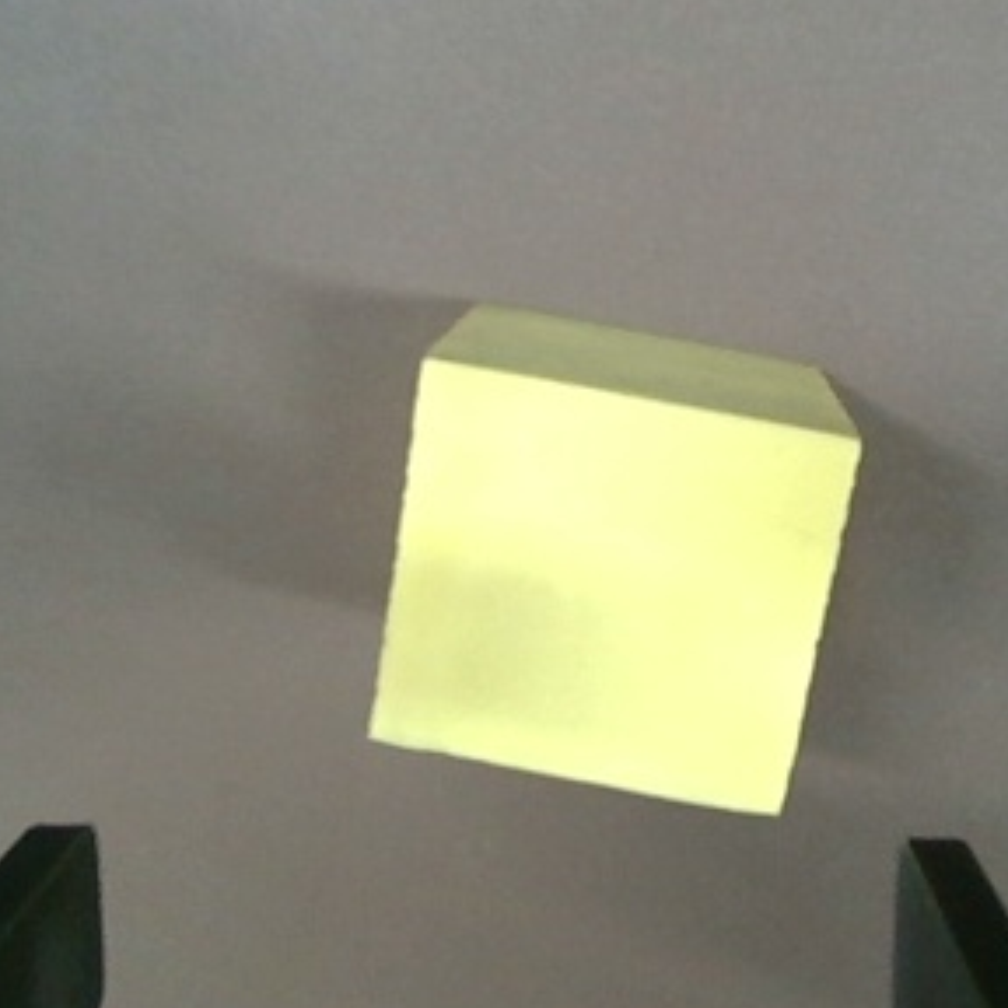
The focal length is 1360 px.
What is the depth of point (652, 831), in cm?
27.0
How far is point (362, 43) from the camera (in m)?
0.245
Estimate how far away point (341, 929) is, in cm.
28.0
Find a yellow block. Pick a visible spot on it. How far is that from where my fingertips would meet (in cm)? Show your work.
Where the fingertips would meet: at (499, 902), depth ≈ 16.4 cm
Yellow block: at (617, 603), depth ≈ 19.8 cm
Ahead = object depth - fingertip depth = 19.8 - 16.4 = 3.4 cm
Right of the fingertips ≈ 1.5 cm
Down from the fingertips ≈ -3.1 cm
Total distance = √(ahead² + right² + down²) = √(3.4² + 1.5² + (-3.1)²) = 4.8 cm
